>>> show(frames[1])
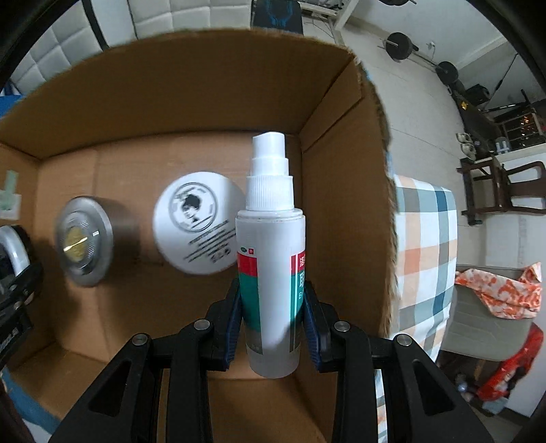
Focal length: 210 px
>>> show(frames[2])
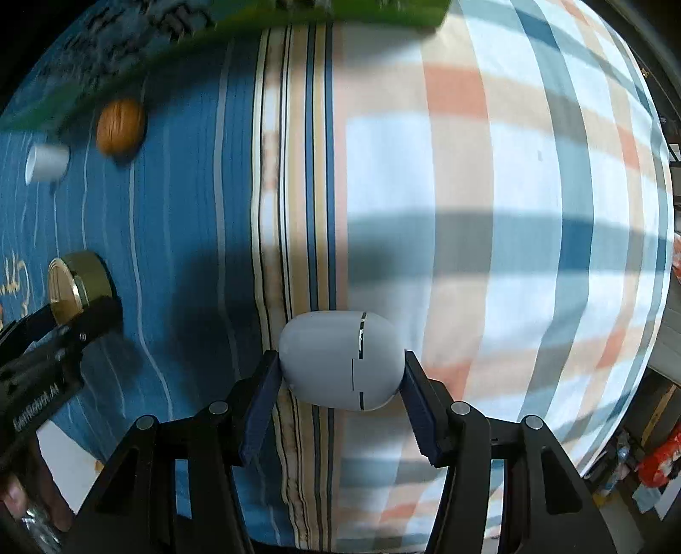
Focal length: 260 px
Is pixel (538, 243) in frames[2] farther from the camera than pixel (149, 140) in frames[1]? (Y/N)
N.
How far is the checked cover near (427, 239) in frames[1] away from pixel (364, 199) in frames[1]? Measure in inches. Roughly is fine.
7 in.
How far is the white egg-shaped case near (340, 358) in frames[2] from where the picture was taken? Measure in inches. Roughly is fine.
4 in.
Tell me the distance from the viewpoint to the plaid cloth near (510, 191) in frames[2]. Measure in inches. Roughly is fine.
4 in.
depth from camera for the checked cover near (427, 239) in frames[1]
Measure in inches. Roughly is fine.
8 in.
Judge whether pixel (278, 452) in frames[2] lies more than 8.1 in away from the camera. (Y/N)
N.
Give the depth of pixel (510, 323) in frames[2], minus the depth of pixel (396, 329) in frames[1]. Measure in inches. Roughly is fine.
-4 in.
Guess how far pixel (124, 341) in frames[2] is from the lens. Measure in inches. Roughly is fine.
5 in.
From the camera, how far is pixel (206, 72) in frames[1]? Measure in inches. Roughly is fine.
3 in.
